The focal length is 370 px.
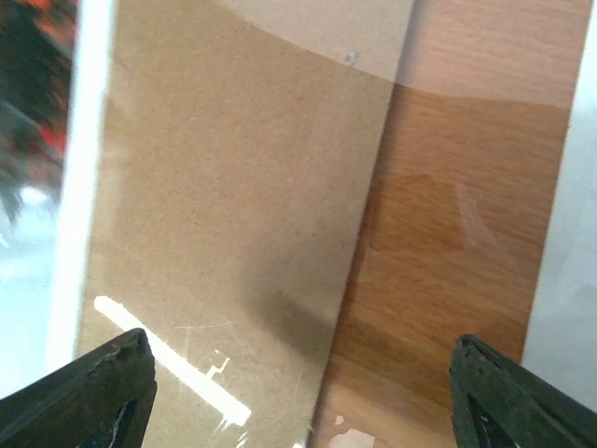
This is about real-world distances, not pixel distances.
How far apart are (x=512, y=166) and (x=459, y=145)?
14mm

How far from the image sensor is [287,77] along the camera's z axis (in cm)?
11.3

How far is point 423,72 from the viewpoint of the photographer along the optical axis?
98 mm

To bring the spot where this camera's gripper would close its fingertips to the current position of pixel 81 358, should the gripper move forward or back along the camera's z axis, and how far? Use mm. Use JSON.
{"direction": "back", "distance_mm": 21}

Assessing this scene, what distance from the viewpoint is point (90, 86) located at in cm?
14.6

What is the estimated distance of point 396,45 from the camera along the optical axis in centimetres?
10.1

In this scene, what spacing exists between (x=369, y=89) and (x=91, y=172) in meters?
0.112

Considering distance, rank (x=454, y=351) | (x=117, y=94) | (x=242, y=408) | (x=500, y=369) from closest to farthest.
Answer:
(x=500, y=369) < (x=454, y=351) < (x=242, y=408) < (x=117, y=94)

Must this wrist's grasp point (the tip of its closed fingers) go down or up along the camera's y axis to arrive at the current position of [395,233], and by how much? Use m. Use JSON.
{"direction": "up", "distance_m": 0.029}

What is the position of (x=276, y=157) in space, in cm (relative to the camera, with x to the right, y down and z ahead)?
(-0.7, -2.0, 11.4)

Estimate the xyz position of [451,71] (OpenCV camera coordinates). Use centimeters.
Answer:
(4.0, -4.0, 9.5)

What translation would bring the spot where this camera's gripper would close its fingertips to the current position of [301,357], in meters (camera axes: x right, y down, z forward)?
(0.000, 0.008, 0.014)

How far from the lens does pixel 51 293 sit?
155mm

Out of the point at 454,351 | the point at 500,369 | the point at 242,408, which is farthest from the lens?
the point at 242,408

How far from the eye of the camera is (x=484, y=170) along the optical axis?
0.302ft

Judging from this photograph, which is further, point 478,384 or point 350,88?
point 350,88

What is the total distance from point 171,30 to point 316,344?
120 mm

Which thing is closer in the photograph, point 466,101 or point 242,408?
point 466,101

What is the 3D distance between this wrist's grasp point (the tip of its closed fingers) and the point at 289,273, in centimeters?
2.4

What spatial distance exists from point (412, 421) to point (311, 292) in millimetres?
44

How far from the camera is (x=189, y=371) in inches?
4.93

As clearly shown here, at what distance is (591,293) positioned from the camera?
0.274 feet

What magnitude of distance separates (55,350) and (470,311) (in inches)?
6.36

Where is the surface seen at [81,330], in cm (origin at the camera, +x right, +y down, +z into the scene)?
(-8.8, 4.4, 14.7)

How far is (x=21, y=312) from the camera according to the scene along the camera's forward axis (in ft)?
0.531

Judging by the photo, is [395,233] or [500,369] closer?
[500,369]

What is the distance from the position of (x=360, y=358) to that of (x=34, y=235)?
0.490 feet
